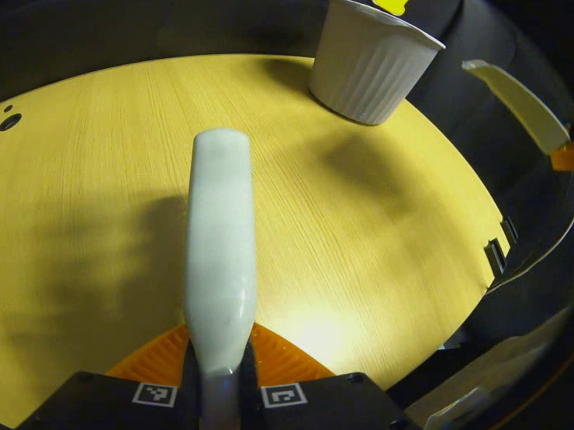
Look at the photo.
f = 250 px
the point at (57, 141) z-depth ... 20.9 centimeters.
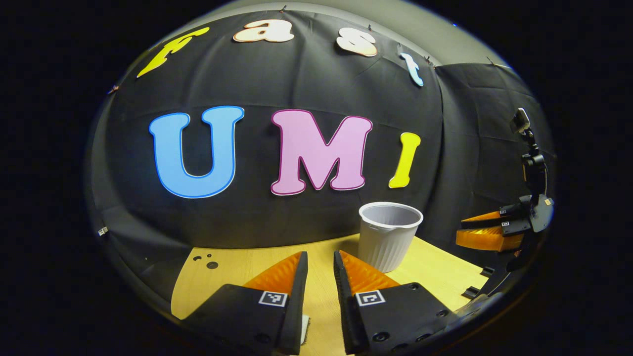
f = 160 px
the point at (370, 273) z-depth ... 9.6 centimeters.
